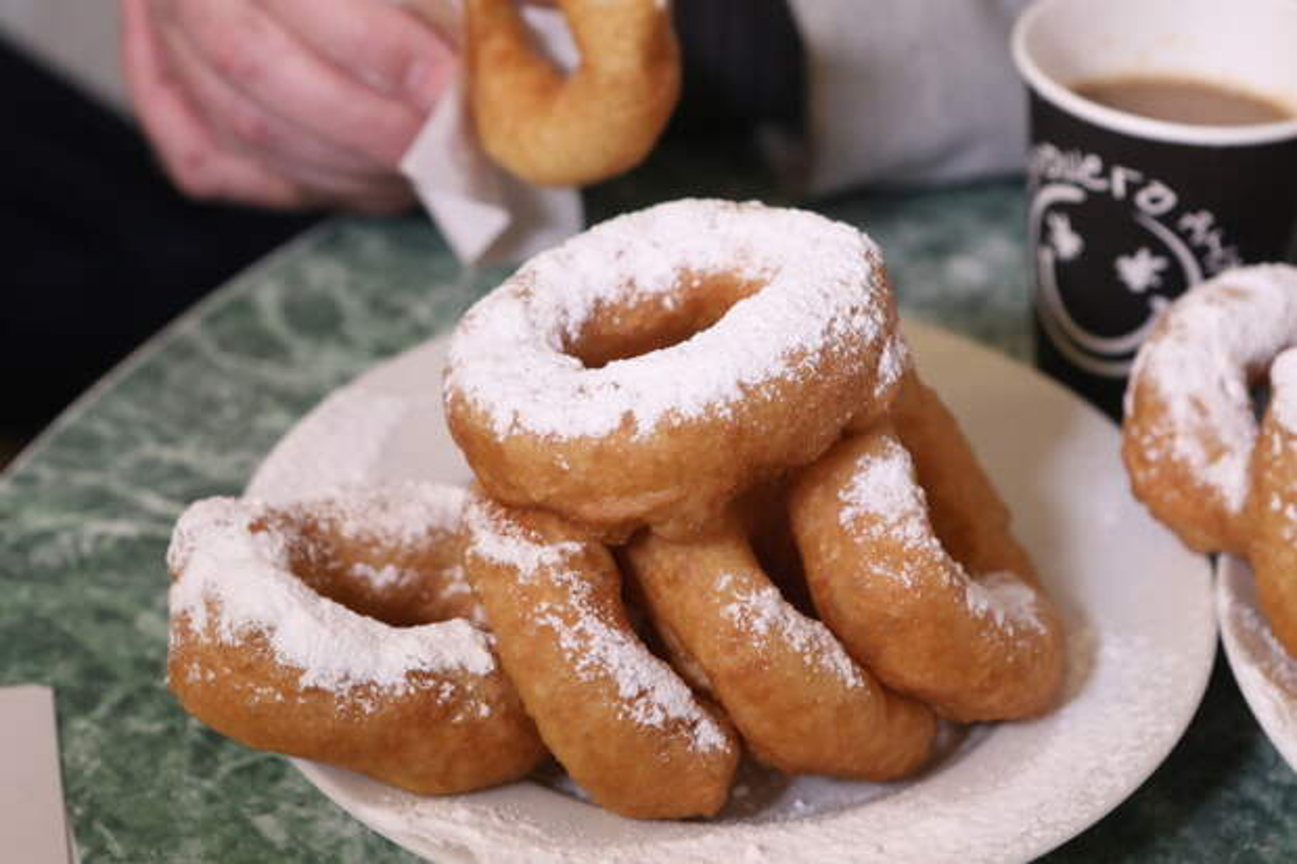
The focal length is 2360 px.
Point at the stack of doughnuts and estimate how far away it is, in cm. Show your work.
Pixel: (641, 540)
Endpoints: (176, 641), (980, 471)
Size in the image = √((980 − 176)² + (641 − 471)²) = 822 px
Actual size ≈ 15.5 cm
Depth = focal length × actual size / size in the image = 2360 × 15.5 / 822 = 44.5 cm
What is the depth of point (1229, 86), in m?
0.573
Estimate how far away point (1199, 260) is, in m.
0.546
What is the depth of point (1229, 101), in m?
0.571
